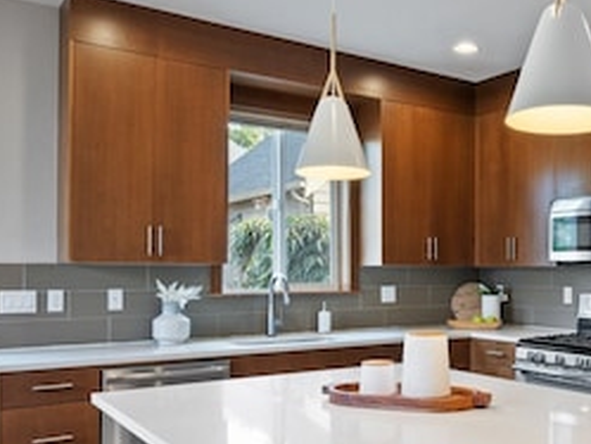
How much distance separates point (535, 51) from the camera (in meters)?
1.63

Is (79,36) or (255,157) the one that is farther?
(255,157)

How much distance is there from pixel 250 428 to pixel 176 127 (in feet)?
8.05

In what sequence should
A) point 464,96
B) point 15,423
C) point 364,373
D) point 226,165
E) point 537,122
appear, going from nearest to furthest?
point 537,122 → point 364,373 → point 15,423 → point 226,165 → point 464,96

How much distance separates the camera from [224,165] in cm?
417

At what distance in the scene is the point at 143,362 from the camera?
3606mm

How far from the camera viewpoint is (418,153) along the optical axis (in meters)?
4.74

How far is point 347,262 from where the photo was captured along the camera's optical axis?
4.89 meters

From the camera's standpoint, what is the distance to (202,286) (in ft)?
14.3

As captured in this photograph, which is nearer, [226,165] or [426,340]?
[426,340]

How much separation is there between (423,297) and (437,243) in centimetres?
52

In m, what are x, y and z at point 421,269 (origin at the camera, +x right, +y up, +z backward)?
(0.90, -0.34, -5.11)

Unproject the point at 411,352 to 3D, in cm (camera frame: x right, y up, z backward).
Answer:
(33, -37, -203)

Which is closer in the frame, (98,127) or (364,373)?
(364,373)

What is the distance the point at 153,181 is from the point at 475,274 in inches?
97.0

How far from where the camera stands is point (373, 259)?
4.66 metres

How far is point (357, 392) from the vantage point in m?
2.15

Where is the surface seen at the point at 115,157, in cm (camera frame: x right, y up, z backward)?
(-84, 30, -392)

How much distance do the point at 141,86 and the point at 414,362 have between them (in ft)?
8.10

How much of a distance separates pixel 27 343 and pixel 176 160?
1159 millimetres

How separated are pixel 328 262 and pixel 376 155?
80 centimetres

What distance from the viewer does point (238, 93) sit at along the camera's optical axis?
4.63 m

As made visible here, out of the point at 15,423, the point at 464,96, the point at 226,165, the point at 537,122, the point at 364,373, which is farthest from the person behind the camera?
the point at 464,96
